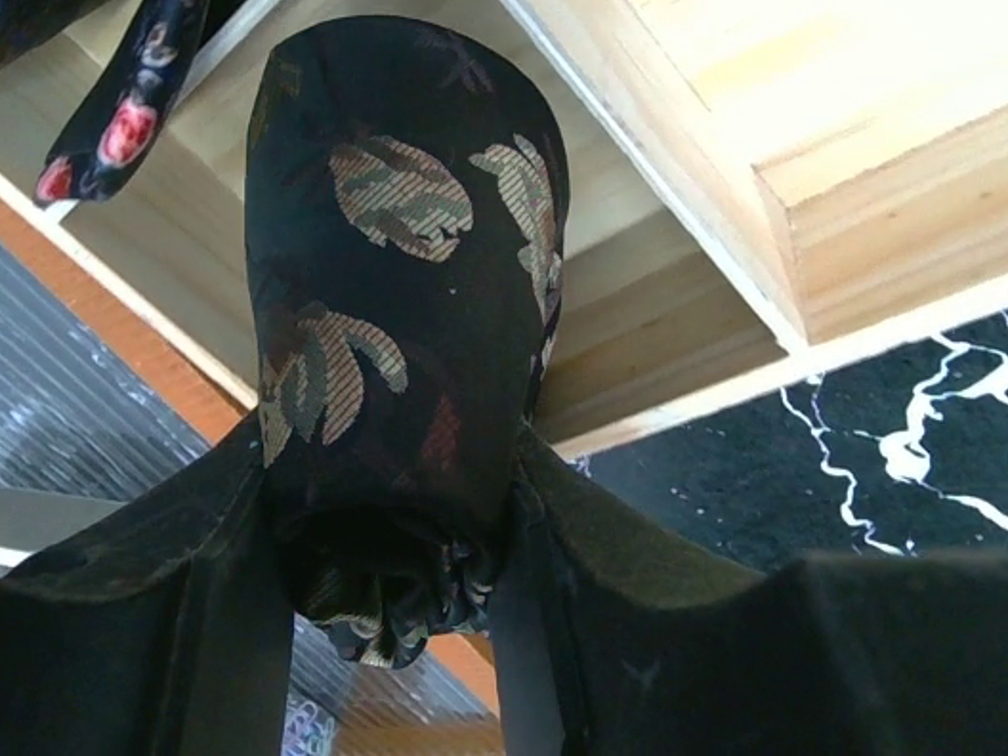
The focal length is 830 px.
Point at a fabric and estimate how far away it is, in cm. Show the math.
Pixel: (405, 155)
Edges: (407, 20), (407, 661)
Size in the image = 661 - 20 = 641 px
Actual size ≈ 9.1 cm
Distance = focal length · actual size / size in the image = 830 · 9.1 / 641 = 11.8 cm
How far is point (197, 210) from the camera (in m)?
0.206
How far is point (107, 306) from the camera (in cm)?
22.9
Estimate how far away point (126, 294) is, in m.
0.186
